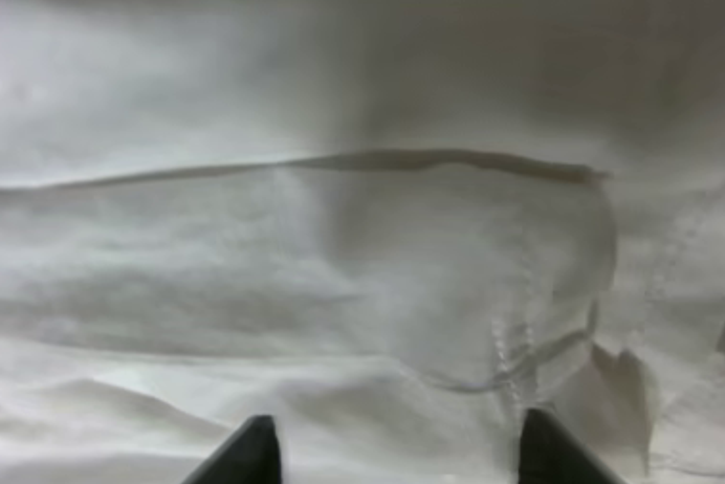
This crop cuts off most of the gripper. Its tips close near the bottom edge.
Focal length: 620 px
| tool-frame planar end effector move to the white cloth near <381, 198> | left: 0.00 meters / up: 0.04 meters |
| forward gap from the gripper tips along the tool axis to the white cloth near <381, 198> | 0.02 meters |
